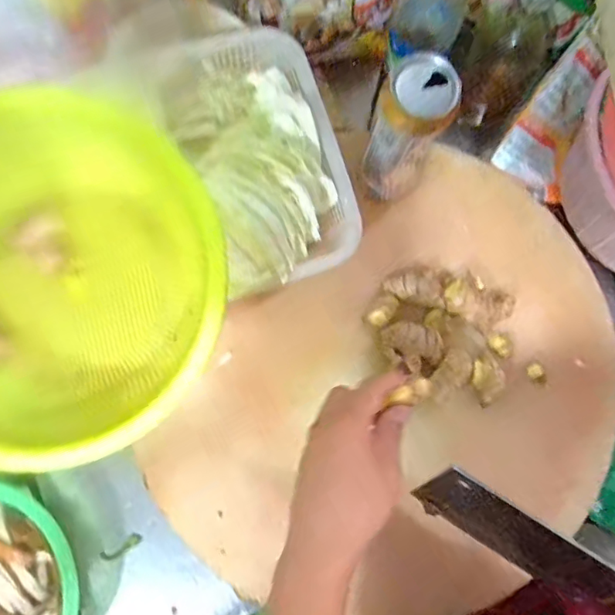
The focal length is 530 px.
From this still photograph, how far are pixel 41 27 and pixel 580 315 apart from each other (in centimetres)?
58.1

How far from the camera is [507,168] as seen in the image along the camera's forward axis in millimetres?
573

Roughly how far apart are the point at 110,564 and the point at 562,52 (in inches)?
25.08

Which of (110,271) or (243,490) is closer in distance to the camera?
(110,271)

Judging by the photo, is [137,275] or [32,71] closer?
[137,275]

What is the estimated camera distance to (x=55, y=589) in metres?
0.46

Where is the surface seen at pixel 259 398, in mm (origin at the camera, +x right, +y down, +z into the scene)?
(-46, 87, 512)

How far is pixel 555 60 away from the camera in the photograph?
1.647 feet

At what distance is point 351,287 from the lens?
0.58 m

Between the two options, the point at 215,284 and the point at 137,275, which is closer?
the point at 215,284

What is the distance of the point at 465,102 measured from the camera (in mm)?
607

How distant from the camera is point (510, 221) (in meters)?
0.55

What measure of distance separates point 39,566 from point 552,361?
0.50 meters

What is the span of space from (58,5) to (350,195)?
30.4 cm

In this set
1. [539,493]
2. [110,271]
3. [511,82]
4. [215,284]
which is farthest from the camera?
[511,82]

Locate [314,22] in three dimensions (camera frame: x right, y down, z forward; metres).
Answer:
(0.008, -0.292, 0.549)

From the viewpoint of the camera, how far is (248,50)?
1.548ft

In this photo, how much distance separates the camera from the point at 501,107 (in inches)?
22.67

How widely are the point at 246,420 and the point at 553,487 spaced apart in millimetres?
285

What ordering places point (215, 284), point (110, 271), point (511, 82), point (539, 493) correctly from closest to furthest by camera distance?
point (215, 284), point (110, 271), point (539, 493), point (511, 82)

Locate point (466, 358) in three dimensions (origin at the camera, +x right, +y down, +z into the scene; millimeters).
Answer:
(150, 48, 504)

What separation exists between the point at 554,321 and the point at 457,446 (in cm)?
15.8

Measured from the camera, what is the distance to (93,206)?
0.42 m
